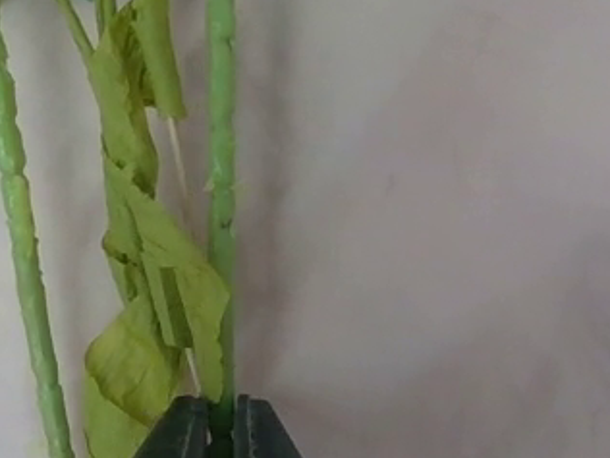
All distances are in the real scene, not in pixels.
[INFO] est. distance pixel (554, 190) to pixel (500, 35): 3 centimetres
[INFO] pixel (327, 244) to pixel (423, 4) dist: 5 centimetres
[INFO] pixel (554, 190) depth estimate: 15 centimetres
[INFO] depth to pixel (423, 4): 16 centimetres
